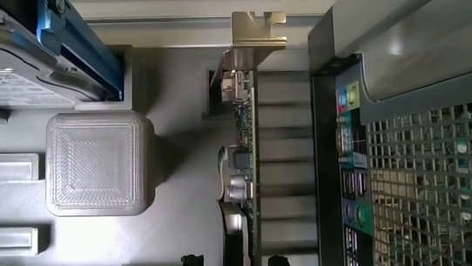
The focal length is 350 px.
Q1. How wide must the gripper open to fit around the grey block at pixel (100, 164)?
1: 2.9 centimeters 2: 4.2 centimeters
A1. 1

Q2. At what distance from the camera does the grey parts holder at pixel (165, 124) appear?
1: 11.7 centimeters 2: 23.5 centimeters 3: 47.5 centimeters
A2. 2

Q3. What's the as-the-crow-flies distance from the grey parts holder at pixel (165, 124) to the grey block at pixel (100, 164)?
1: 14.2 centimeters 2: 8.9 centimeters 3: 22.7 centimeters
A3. 1

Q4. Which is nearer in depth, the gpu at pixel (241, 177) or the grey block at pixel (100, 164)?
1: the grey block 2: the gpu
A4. 1

